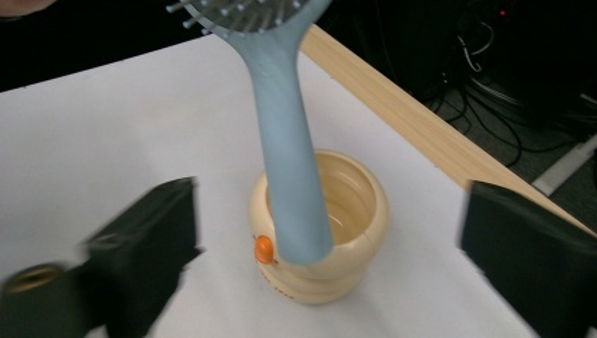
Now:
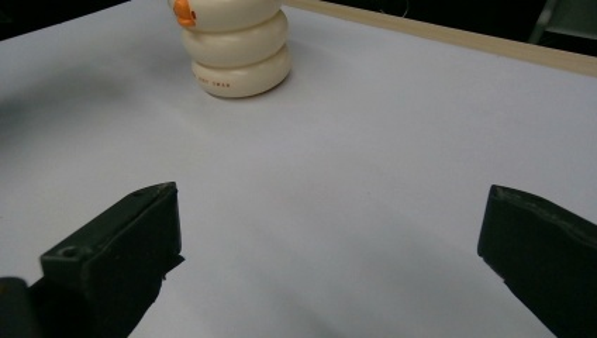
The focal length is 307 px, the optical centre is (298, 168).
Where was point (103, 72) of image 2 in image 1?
[156, 179]
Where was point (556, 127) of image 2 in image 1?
out of view
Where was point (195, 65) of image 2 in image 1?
hidden
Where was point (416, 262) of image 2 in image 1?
out of view
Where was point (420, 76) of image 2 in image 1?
[510, 324]
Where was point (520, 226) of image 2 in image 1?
on the gripper
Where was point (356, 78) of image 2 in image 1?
[435, 300]
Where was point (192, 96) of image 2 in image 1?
[246, 267]
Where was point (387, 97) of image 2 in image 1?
out of view
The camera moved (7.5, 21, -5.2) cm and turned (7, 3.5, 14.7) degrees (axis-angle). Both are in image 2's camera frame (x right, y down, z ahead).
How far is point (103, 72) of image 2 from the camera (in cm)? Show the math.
Match in image 1: (156, 179)
Lens distortion: small
Corrected for the turn = (156, 179) rotated by (-7, -3.5, -14.7) degrees = (142, 258)
Disparity in y = 258 - 72 = 186 px
Pixels from centre = 258 - 168 = 90 px
Depth = (focal length * move down - pixels from centre * move ahead) / disparity = (307 * 21 - 90 * (-5.2)) / 186 = (6447 - (-468)) / 186 = 6915 / 186 = 37.2 cm
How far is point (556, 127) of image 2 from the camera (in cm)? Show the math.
Match in image 1: out of view, so can't triangulate
Depth by eye: about 24.3 cm
